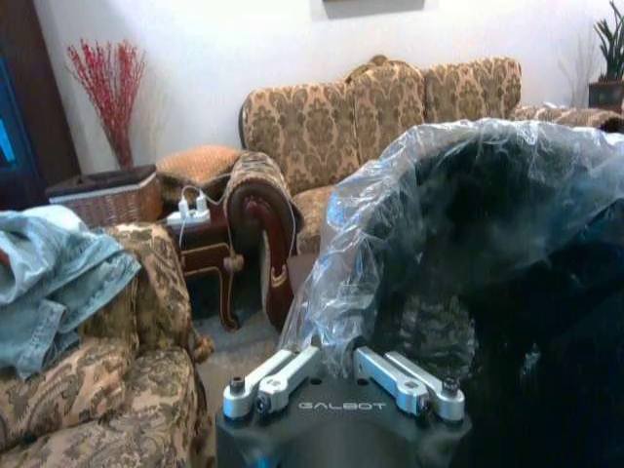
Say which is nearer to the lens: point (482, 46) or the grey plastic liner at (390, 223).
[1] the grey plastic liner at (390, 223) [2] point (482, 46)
1
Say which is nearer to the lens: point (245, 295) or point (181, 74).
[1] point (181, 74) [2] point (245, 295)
2
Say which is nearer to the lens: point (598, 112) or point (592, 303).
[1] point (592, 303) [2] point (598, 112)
1
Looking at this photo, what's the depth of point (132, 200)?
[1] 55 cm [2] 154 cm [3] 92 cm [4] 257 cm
2
